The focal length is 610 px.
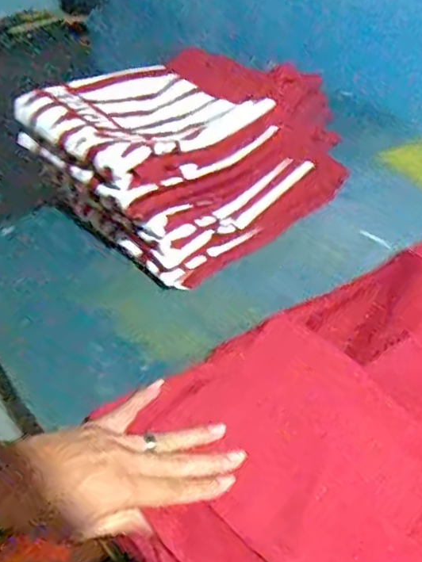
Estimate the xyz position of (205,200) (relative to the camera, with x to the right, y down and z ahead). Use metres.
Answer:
(-0.006, -0.086, 0.660)

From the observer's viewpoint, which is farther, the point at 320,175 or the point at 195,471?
the point at 320,175

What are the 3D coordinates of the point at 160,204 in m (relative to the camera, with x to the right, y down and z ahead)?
(-0.050, -0.077, 0.621)

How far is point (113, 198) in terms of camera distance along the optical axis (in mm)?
606

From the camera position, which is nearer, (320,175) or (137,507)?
(137,507)

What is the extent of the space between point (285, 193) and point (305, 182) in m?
0.03

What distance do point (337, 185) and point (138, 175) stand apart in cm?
29.1

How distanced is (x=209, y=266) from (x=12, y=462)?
1.055ft

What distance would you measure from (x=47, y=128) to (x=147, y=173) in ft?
0.47

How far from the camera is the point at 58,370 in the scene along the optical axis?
0.77 metres

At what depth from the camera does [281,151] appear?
27.54 inches

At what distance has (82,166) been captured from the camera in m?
0.62

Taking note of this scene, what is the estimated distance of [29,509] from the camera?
445 millimetres

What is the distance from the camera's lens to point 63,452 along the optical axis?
46.0 cm

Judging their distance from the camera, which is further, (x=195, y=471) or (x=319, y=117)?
(x=319, y=117)

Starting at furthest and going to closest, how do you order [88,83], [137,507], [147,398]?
1. [88,83]
2. [147,398]
3. [137,507]

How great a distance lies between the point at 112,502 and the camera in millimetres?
464

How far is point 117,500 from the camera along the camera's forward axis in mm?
466

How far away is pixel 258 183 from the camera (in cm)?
70.3

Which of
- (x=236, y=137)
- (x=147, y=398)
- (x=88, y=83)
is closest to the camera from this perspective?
(x=147, y=398)

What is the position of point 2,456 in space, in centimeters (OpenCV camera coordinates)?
(-14.3, 12.1, 44.2)

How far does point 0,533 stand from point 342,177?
0.54 m

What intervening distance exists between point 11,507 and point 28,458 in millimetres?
34
